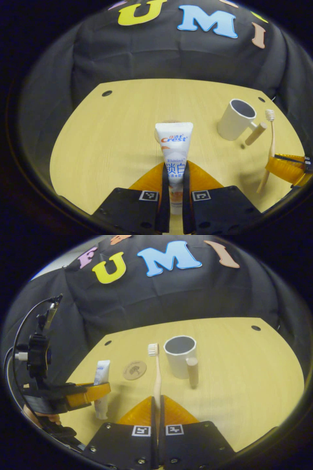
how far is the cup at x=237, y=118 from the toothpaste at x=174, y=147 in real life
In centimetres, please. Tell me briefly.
19.5 centimeters
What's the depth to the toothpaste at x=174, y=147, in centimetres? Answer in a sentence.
I'd say 9.8 centimeters.
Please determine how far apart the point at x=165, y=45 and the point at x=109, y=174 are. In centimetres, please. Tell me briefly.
Roughly 79.9 centimeters in a straight line.
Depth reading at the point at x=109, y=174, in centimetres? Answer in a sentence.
I'd estimate 20.0 centimeters.
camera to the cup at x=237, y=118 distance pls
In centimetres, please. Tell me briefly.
About 19.0 centimeters.
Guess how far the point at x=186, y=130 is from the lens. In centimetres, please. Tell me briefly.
Somewhere near 9.3 centimeters.
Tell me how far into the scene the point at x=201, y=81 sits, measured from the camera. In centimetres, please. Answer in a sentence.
The point at x=201, y=81 sits about 56.2 centimeters away.
